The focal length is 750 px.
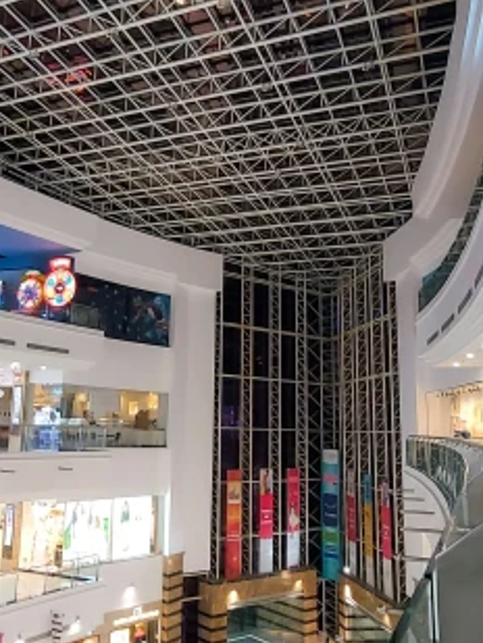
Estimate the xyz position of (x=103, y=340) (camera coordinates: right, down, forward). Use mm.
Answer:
(-4450, 562, 23651)

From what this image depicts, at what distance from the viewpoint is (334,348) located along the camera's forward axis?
119 feet

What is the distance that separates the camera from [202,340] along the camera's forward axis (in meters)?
28.2

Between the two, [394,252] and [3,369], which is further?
[394,252]

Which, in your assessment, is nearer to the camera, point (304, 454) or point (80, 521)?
point (80, 521)

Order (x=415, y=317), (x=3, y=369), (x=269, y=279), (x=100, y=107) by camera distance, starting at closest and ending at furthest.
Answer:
(x=100, y=107) < (x=3, y=369) < (x=415, y=317) < (x=269, y=279)

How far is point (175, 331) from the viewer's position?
2743 cm

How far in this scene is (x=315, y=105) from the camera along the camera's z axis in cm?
1909

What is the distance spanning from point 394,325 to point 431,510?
10.9 m

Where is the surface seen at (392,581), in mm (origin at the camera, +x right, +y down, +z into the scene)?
(5224, 9151, 27674)

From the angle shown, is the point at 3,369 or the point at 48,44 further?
the point at 3,369

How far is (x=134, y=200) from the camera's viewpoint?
86.6ft

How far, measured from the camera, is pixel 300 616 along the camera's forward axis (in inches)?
1233

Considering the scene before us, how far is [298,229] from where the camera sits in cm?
2951

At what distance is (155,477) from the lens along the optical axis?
82.5ft

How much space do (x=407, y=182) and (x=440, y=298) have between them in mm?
4573

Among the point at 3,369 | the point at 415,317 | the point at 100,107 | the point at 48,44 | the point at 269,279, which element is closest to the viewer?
the point at 48,44

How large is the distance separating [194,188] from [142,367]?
6.49 metres

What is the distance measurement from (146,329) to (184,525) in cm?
689

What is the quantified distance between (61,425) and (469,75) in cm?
1357

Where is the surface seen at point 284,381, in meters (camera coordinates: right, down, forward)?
(1.75, 2.57, 33.32)

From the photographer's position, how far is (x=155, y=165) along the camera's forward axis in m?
22.8

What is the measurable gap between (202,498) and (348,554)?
9.12 m
